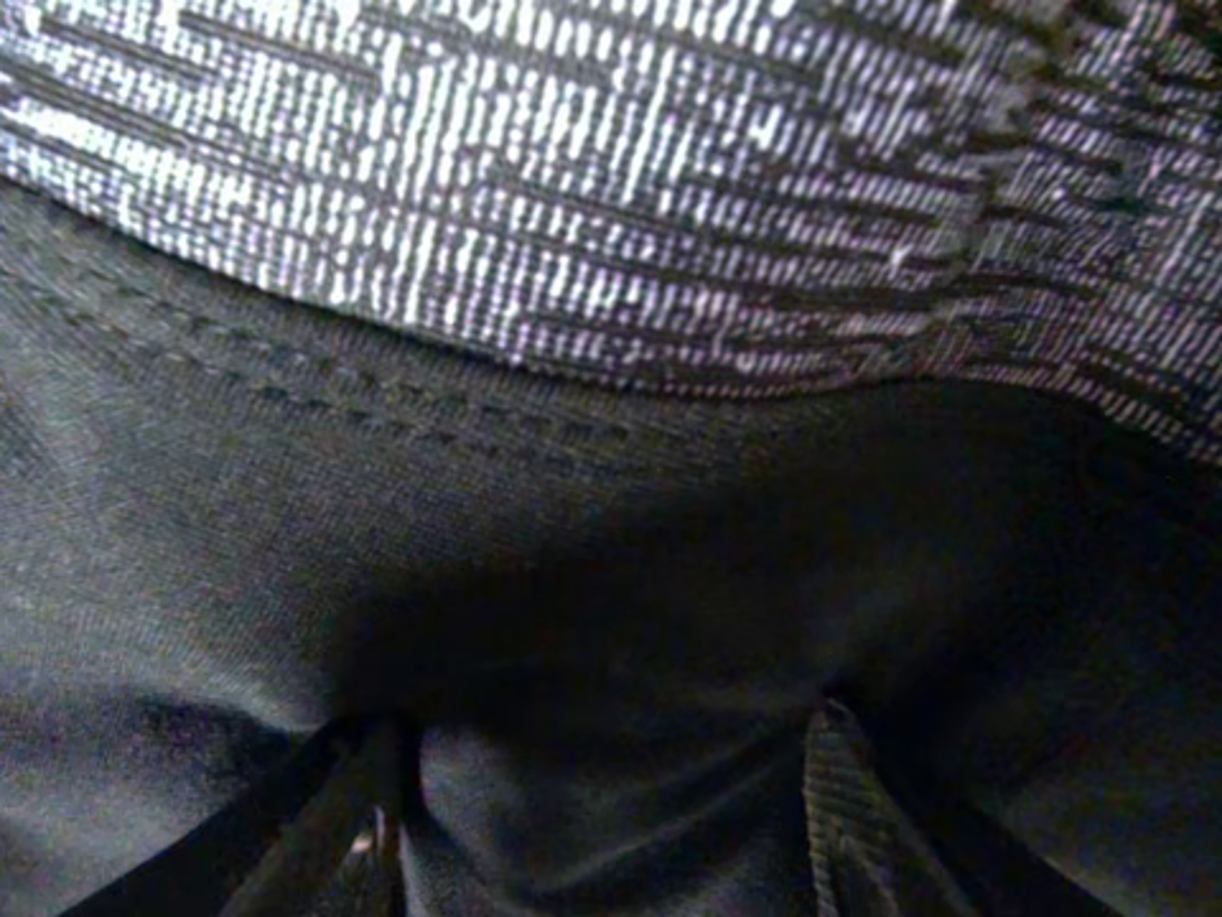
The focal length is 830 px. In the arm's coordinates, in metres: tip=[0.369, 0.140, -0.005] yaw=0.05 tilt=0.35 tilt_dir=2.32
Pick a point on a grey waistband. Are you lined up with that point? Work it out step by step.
Grey waistband: at (645, 179)
Where the gripper would land: (606, 757)
Gap right in the picture ≈ 0.009 m
Gap up in the picture ≈ 0.061 m
Picture right, in the arm's axes = (cos(yaw), sin(yaw)) = (cos(0.05), sin(0.05)) = (0.999, 0.050)
Picture up, in the arm's axes = (-sin(yaw), cos(yaw)) = (-0.050, 0.999)
Move = gap right × picture right + gap up × picture up = 0.009 × (0.999, 0.050) + 0.061 × (-0.050, 0.999) = (0.006, 0.061) m
New position = tip + move = (0.369, 0.140) + (0.006, 0.061) = (0.375, 0.201) m
Length of the move = √(0.006² + 0.061²) = 0.061 m
Lined up (within 0.02 m)? 0.061 ≥ 0.02, so no
